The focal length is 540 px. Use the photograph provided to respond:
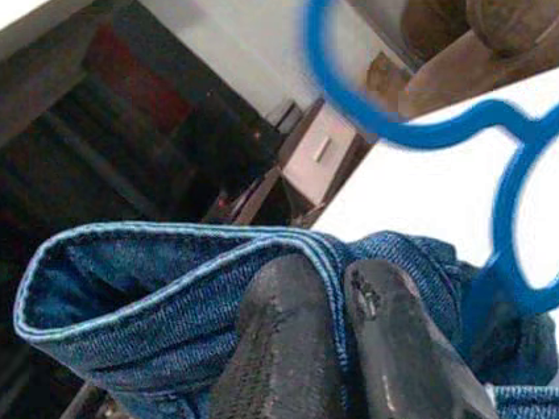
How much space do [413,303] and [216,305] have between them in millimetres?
46

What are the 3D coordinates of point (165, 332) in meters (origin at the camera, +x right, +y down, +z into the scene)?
(-0.024, 0.027, 0.113)

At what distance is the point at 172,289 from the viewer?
0.107m

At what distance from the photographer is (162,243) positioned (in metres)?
0.116

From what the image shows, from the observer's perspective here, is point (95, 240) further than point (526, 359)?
No

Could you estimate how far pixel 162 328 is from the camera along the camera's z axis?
0.112 meters

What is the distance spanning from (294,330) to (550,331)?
136 mm

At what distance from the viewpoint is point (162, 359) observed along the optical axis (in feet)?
0.386

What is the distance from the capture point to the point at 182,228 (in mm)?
115

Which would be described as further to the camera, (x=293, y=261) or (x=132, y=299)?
(x=132, y=299)

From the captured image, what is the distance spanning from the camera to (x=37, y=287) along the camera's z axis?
4.82 inches

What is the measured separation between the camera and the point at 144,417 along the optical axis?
12.8 centimetres

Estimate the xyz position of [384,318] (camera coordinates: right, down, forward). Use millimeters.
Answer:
(14, 15, 71)

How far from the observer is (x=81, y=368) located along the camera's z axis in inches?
4.69

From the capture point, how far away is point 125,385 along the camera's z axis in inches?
4.83

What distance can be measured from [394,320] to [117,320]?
0.210ft

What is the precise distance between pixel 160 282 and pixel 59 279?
0.078 feet

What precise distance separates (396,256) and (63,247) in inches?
2.91

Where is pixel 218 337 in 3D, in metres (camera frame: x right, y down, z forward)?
(-0.013, 0.028, 0.113)
